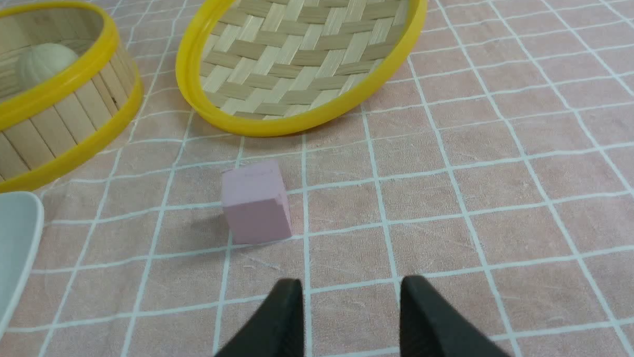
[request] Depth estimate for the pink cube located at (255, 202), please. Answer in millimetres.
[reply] 265 millimetres, roughly.
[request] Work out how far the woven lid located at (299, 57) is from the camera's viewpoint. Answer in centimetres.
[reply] It's about 41.5 centimetres away.
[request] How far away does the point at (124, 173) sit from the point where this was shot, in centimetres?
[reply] Somewhere near 36.2 centimetres.
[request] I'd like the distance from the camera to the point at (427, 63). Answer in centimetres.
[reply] Roughly 41.1 centimetres.
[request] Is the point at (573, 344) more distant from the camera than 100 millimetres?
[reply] Yes.
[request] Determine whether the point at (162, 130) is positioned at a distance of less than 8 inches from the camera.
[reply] No.
